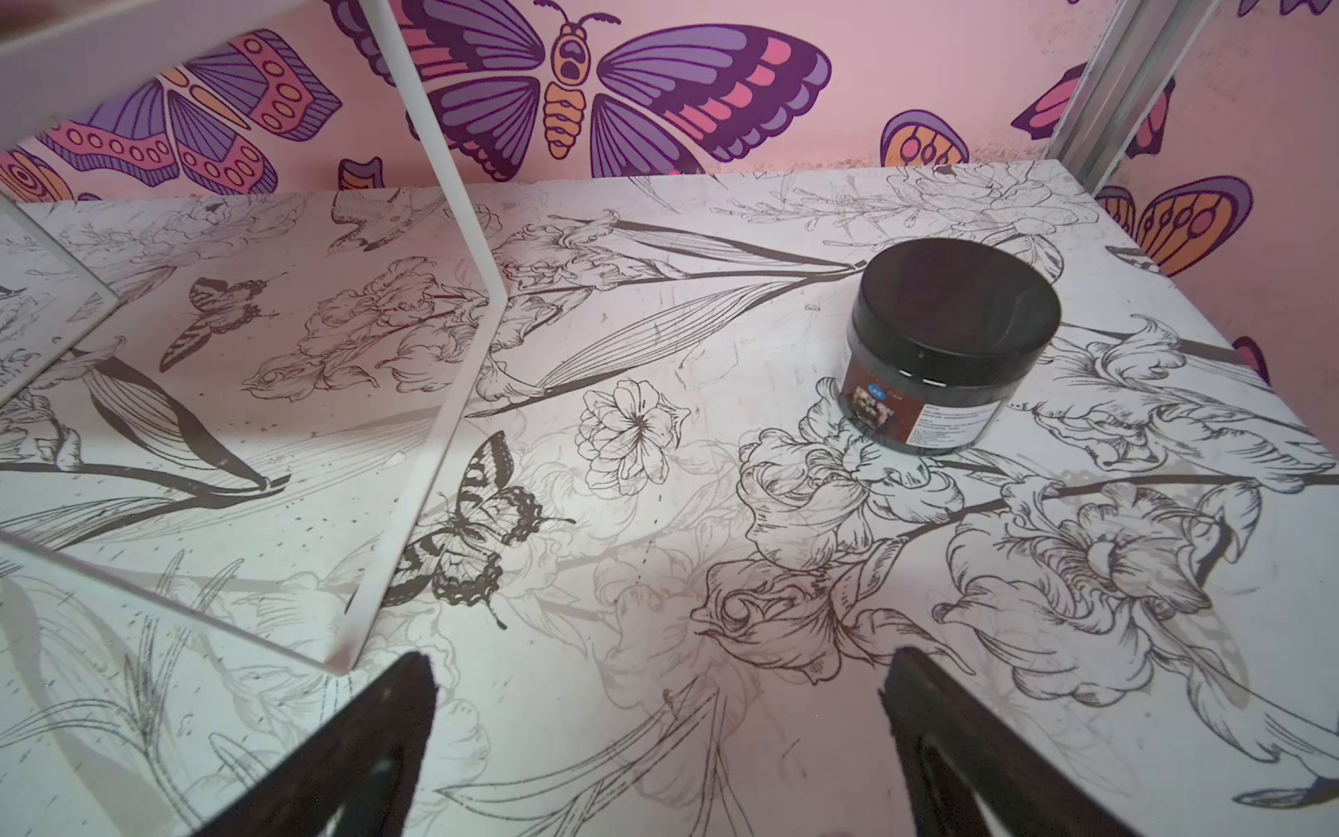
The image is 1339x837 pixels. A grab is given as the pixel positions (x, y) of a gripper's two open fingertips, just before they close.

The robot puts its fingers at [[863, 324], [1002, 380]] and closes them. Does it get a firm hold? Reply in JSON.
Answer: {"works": false, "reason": "too_narrow"}

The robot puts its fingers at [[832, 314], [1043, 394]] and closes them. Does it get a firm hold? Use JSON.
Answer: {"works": true}

